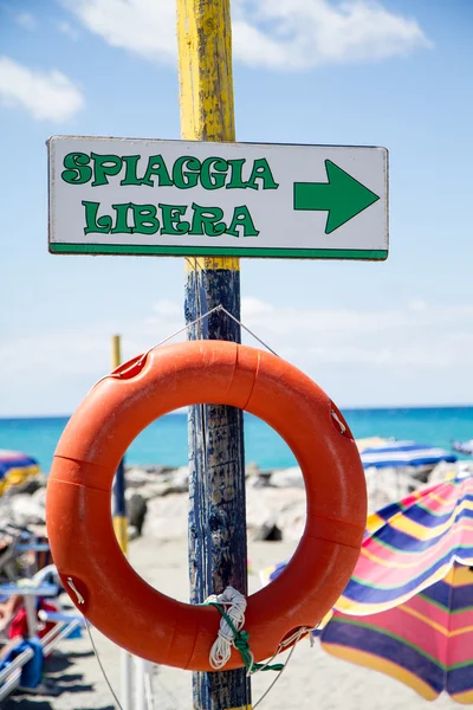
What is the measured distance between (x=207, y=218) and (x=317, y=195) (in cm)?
33

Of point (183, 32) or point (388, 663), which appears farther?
point (388, 663)

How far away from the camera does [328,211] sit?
2.32 m

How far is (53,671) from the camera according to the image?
23.9 ft

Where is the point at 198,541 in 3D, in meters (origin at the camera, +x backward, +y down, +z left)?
(-2.37, 0.55, 0.11)

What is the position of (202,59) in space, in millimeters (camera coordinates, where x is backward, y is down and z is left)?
(-2410, -887, 101)

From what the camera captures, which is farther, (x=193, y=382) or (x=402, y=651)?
(x=402, y=651)

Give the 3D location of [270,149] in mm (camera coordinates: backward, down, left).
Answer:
(-2291, -586, -96)

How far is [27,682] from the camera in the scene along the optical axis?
625cm

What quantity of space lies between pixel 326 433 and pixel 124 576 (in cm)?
69

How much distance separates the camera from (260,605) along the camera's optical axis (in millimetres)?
2240

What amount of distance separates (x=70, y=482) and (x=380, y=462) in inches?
216

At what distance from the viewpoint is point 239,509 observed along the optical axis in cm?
238

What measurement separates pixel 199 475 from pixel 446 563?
1.81 m

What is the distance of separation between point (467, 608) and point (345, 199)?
2631 mm

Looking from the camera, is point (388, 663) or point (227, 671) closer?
point (227, 671)

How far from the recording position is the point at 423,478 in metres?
18.7

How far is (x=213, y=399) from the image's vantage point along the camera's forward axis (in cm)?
228

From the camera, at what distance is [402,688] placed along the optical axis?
6586 millimetres

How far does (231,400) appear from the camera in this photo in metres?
2.29

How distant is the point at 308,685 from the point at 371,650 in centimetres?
286
